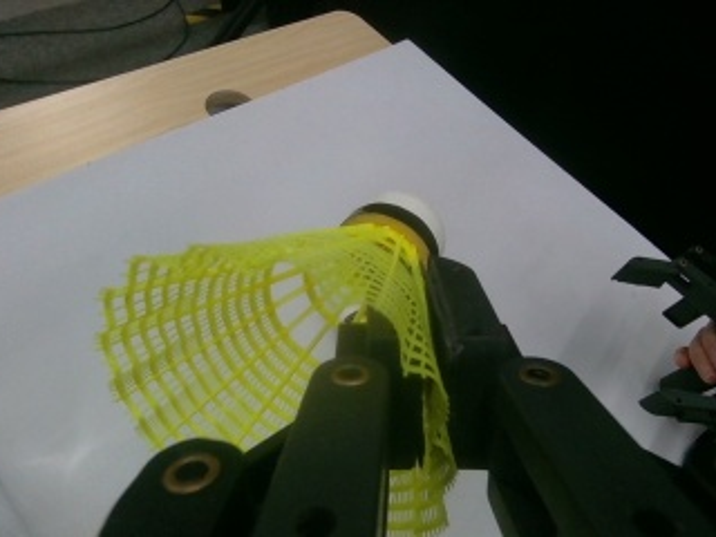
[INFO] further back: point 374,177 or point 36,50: Point 36,50
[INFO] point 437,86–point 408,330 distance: 528 mm
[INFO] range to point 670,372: 434 mm
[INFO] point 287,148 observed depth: 453 mm
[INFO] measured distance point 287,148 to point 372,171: 83 mm
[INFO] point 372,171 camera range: 467 mm
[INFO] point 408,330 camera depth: 92 mm
